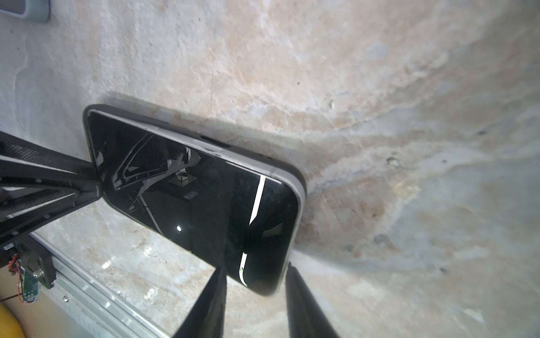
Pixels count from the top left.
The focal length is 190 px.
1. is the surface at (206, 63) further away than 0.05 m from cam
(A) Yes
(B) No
A
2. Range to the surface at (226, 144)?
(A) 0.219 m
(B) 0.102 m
B
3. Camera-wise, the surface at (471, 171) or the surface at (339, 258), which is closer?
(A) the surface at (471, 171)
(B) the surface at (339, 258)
A
